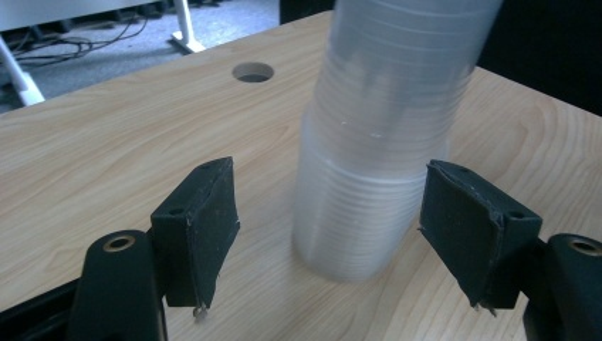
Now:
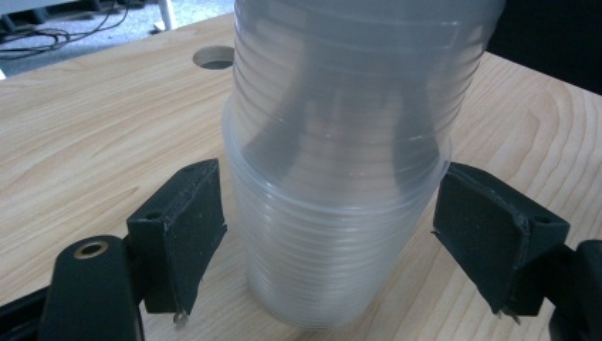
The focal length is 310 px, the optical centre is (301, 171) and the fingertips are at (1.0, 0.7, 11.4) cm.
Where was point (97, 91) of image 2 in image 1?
[157, 99]
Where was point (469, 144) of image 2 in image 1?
[466, 148]
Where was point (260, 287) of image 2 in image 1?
[305, 248]
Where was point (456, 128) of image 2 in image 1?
[456, 135]
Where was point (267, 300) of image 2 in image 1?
[311, 257]
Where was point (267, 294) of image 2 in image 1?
[312, 252]
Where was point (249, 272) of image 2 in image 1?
[294, 239]
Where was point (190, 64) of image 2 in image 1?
[231, 78]
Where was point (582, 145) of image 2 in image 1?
[563, 150]
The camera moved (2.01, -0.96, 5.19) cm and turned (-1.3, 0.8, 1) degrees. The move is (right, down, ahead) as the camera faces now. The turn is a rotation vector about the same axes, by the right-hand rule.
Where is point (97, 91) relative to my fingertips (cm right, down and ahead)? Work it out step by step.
Same point in image 1: (157, 99)
Lens distortion: small
Corrected for the turn = (157, 99) rotated by (1.3, -0.8, -1) degrees = (150, 94)
Disparity in x = 150 − 97 = 53 px
Pixels from centre = 150 − 301 = -151 px
Depth = (focal length × move right − pixels from centre × move ahead) ÷ disparity = (310 × 2.01 − (-151) × 5.19) ÷ 53 = (623.1 − (-783.69)) ÷ 53 = 1406.79 ÷ 53 = 26.5 cm
Right of the camera ≈ -17.6 cm
Down from the camera ≈ -6.9 cm
Offset = (right, down, depth) − fingertips = (-17.6, -6.9, 26.5) − (1.0, 0.7, 11.4) = (-18.6, -7.6, 15.1) cm
Between the fingers? no
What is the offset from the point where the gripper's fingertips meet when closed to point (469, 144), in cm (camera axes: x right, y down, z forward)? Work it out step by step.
Same point in image 1: (466, 148)
Lens distortion: small
Corrected for the turn = (466, 148) rotated by (1.3, -0.8, -1) degrees = (460, 138)
Disparity in x = 460 − 469 = -9 px, too small to triangulate
Depth by eye ≈ 24.8 cm
Right of the camera ≈ 13.6 cm
Down from the camera ≈ -2.2 cm
Offset = (right, down, depth) − fingertips = (13.6, -2.2, 24.8) − (1.0, 0.7, 11.4) = (12.6, -2.9, 13.4) cm
Between the fingers? no
